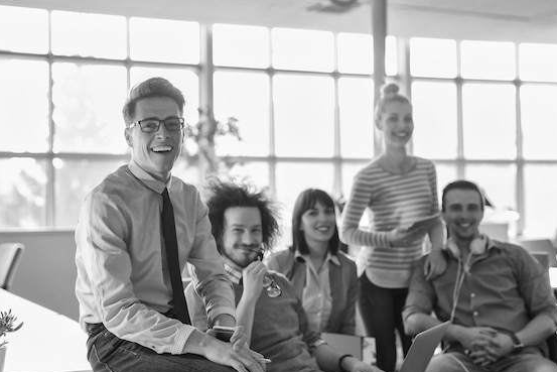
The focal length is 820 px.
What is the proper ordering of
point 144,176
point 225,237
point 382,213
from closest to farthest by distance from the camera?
point 144,176, point 225,237, point 382,213

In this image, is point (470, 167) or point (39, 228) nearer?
point (39, 228)

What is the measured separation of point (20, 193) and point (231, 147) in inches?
89.4

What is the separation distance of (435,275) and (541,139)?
801 cm

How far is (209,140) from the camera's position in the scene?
26.5ft

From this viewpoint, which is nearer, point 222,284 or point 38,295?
point 222,284

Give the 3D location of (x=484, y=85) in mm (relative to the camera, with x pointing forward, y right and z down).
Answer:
(10490, 2633, -1285)

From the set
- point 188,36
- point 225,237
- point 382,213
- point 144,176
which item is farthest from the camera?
point 188,36

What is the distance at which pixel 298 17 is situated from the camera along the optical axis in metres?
8.82

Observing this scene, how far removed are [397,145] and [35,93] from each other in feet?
18.1

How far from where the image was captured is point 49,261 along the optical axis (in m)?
7.50

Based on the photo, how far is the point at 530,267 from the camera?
3307 mm

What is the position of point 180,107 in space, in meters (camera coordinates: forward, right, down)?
(2.00, -0.24, -0.19)

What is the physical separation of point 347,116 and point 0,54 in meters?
3.95

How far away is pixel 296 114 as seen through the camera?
942cm

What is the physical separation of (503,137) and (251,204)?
8238 millimetres

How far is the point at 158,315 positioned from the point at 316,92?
313 inches

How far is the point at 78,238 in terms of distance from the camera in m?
1.91

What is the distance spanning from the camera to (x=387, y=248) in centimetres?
366

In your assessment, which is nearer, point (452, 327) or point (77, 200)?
point (452, 327)

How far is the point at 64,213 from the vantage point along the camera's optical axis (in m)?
8.34

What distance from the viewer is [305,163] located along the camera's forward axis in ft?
30.7

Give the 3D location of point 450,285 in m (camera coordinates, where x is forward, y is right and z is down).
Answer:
(3.31, 0.69, 0.40)
